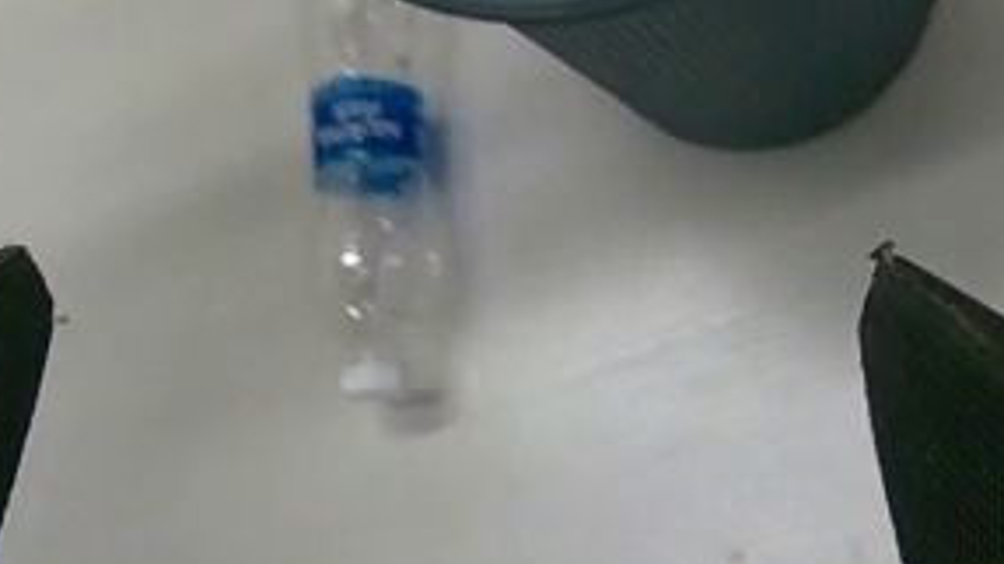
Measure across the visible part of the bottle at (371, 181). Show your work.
True size: about 6.1 cm
Edge pixels: (317, 182), (443, 181)
Size in pixels = sqrt((443 - 317)^2 + (182 - 181)^2) = 126 px
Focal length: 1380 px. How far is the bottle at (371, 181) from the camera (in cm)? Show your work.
Distance = focal length * true size / size in pixels = 1380 * 6.1 / 126 = 66.8 cm
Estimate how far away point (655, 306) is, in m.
0.618
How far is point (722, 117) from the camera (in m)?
0.565
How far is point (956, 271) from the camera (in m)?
0.570
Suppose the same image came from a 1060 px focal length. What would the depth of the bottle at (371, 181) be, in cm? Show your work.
Distance = focal length * true size / size in pixels = 1060 * 6.1 / 126 = 51.3 cm
